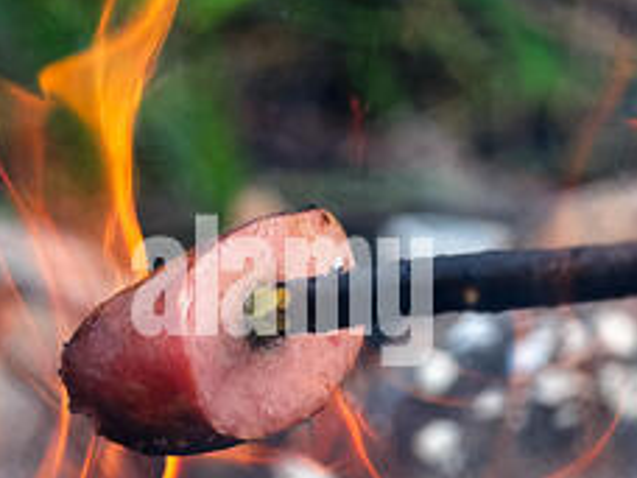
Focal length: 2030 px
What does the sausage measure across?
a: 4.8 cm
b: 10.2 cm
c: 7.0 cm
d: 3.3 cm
d
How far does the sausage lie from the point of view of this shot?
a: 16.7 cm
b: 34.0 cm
b
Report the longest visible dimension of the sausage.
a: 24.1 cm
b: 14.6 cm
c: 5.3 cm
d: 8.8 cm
c
